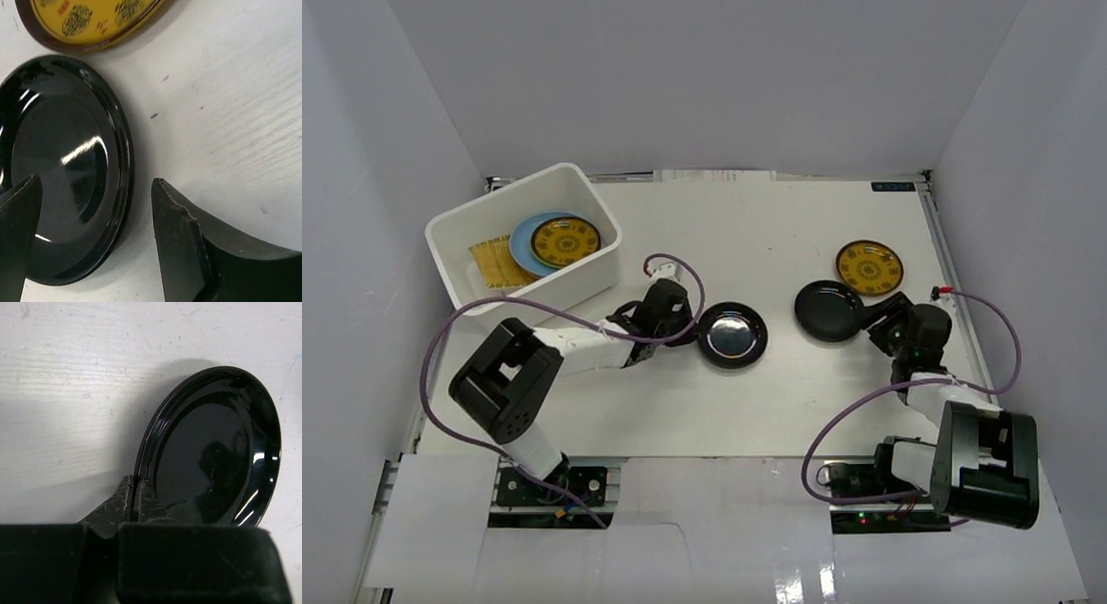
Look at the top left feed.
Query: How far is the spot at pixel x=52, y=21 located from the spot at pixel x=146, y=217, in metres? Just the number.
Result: 0.147
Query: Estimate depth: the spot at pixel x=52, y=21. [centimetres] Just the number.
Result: 21.4
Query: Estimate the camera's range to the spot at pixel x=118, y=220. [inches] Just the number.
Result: 6.7
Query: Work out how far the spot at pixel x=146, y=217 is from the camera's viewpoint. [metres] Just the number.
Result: 0.182
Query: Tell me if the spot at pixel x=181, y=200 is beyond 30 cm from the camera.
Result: nope
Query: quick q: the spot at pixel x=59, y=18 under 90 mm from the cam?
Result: nope
